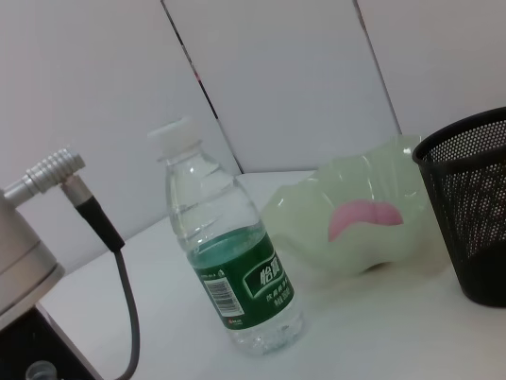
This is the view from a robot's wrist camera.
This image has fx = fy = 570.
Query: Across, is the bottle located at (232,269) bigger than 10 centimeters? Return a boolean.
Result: False
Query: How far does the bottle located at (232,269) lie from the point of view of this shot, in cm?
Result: 39.4 centimeters
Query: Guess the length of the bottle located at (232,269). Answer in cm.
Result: 17.6 centimeters
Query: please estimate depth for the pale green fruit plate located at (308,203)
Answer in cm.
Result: 57.9 centimeters
